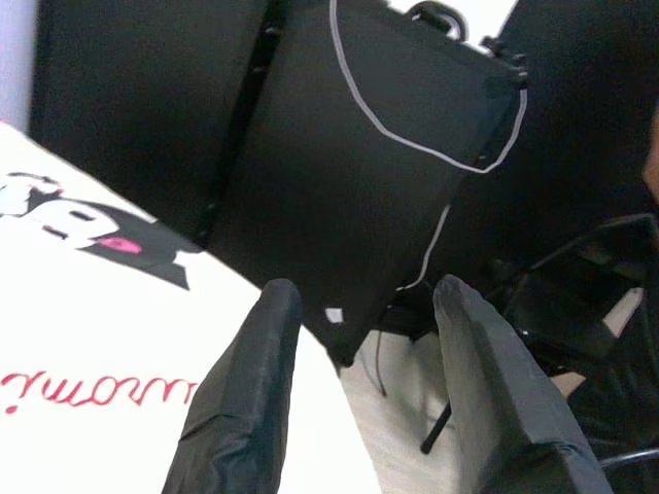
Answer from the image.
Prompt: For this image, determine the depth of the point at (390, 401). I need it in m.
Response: roughly 1.114 m

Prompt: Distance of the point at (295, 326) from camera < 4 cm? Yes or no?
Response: no

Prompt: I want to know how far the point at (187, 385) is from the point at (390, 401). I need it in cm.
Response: roughly 92.1 cm

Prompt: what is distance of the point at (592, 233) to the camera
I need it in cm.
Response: roughly 89.7 cm

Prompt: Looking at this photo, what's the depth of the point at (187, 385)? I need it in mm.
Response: roughly 288 mm

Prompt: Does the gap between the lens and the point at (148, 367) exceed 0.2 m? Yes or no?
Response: yes

